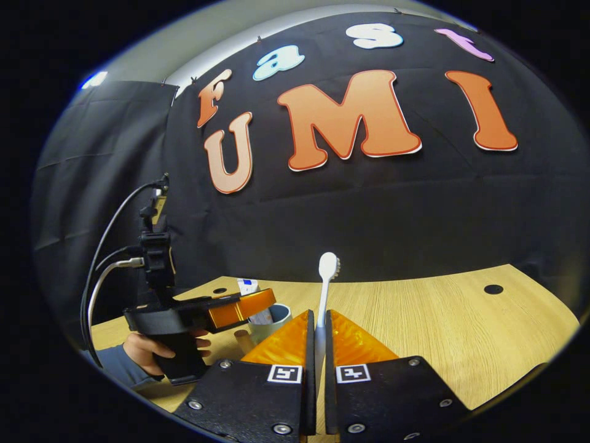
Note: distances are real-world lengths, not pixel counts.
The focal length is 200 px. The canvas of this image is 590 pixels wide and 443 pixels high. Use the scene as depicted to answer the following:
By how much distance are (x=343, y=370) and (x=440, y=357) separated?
29.2 centimetres

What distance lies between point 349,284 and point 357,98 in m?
0.639

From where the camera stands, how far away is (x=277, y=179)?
630 mm

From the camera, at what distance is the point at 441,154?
14.09 inches

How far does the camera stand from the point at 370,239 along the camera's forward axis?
0.526 meters

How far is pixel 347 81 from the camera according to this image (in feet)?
1.377

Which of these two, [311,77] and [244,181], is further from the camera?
[244,181]

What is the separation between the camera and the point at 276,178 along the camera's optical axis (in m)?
0.632

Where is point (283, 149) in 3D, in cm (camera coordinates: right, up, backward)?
(-4.3, 25.9, -59.1)

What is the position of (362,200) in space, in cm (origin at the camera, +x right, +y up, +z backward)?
(18.3, 6.4, -50.8)

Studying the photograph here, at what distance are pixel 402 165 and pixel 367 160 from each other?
0.307ft

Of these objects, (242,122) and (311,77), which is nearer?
(311,77)

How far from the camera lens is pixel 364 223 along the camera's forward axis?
1.714 feet

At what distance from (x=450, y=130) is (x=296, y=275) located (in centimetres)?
72.4

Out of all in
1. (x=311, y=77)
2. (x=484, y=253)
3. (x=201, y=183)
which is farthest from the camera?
(x=201, y=183)

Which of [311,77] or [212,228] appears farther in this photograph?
[212,228]

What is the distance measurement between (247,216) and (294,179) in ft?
0.854

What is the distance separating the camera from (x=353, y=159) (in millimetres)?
486

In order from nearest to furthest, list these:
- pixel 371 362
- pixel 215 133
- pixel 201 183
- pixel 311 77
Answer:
pixel 371 362 < pixel 311 77 < pixel 215 133 < pixel 201 183

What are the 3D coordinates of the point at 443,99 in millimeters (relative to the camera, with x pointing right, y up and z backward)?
(367, 371, -298)

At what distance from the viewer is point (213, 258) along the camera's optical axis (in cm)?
93.5

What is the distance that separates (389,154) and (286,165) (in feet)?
1.028

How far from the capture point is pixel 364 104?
0.420 metres
